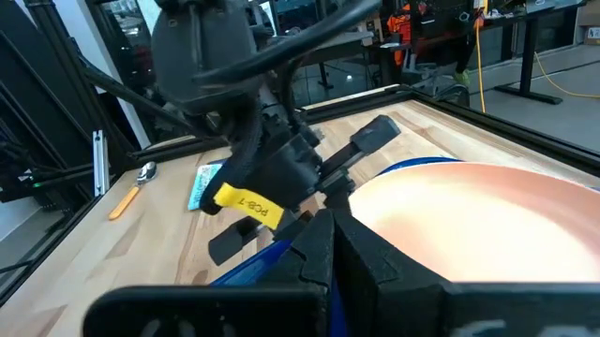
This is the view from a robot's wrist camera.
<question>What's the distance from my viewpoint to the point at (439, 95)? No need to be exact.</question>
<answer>0.67 meters</answer>
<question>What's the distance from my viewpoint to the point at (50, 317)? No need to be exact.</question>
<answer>0.33 meters</answer>
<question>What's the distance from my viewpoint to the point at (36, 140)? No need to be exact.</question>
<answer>2.16 meters</answer>
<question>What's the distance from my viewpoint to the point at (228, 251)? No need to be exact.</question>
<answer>0.25 meters</answer>
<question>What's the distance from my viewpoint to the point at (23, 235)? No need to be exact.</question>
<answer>2.42 meters</answer>
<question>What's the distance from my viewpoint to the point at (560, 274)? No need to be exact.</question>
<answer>0.25 meters</answer>
